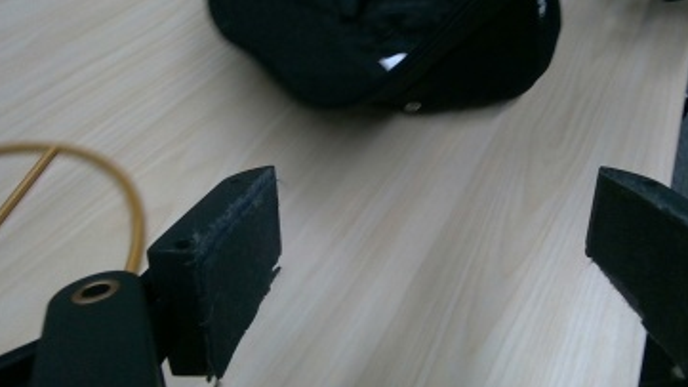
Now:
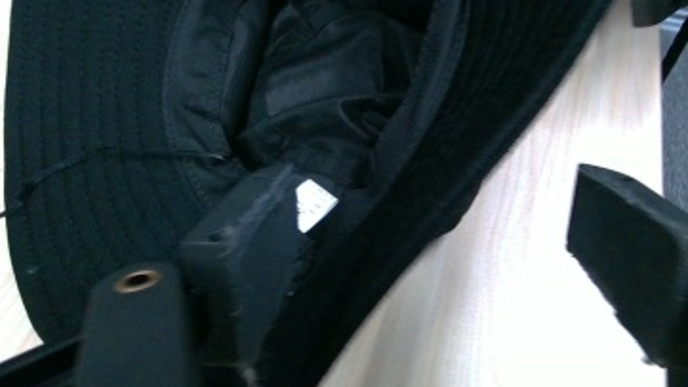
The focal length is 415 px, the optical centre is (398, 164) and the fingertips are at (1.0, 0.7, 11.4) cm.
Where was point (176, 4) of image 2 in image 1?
out of view
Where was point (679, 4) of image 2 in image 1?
out of view
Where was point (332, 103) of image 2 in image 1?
[430, 12]
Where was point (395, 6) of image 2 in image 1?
out of view
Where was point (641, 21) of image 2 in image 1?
out of view
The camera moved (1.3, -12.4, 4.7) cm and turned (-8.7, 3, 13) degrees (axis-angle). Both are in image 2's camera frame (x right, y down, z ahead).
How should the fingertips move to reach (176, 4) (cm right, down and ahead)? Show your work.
Same point in image 1: out of view, so can't triangulate
Depth ≈ 23.8 cm
Right of the camera ≈ -12.9 cm
Down from the camera ≈ -9.2 cm
From the fingertips = (right, down, depth) - fingertips = (-12.9, -9.2, 23.8) - (1.0, 0.7, 11.4) = (-13.9, -9.9, 12.4) cm
Between the fingers? no
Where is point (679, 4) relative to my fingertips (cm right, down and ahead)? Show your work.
Same point in image 1: out of view, so can't triangulate
Depth ≈ 20.3 cm
Right of the camera ≈ 13.9 cm
Down from the camera ≈ -7.9 cm
From the fingertips = (right, down, depth) - fingertips = (13.9, -7.9, 20.3) - (1.0, 0.7, 11.4) = (12.9, -8.6, 8.9) cm
Between the fingers? no
